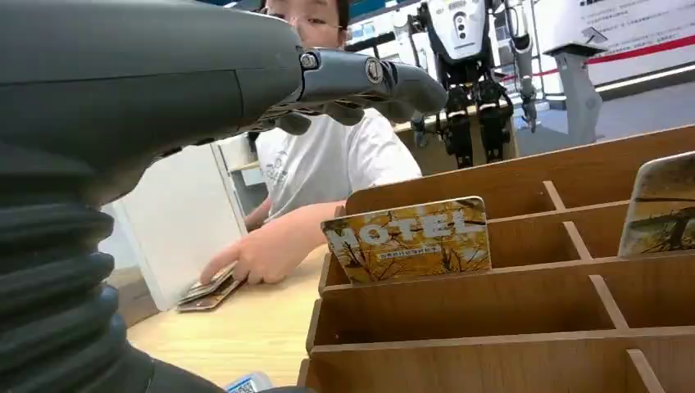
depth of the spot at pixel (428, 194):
16.5 centimeters
